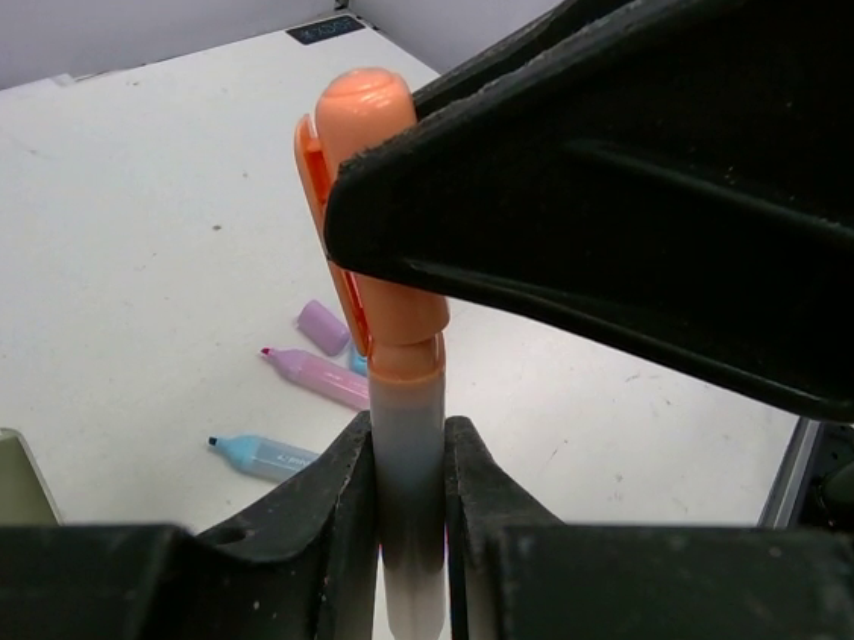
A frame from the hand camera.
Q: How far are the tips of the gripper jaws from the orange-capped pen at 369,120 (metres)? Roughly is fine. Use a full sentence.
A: The distance from the fingertips to the orange-capped pen at 369,120 is 0.08 m.
